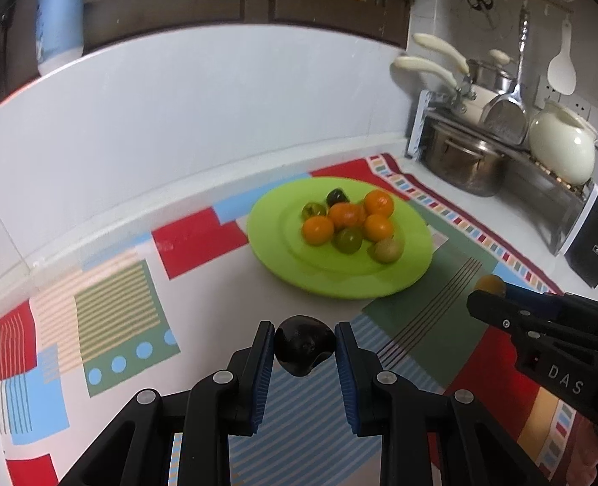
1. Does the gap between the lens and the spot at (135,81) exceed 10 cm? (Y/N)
Y
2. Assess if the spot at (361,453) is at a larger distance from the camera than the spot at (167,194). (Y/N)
N
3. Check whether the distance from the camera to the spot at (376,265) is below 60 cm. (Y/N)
Y
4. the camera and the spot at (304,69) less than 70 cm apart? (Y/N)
Y
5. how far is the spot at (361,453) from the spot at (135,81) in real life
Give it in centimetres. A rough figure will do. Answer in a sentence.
The vector from the spot at (135,81) to the spot at (361,453) has a length of 39 cm.
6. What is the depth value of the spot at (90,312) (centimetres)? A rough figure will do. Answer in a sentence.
From the lens, the spot at (90,312) is about 21 cm away.
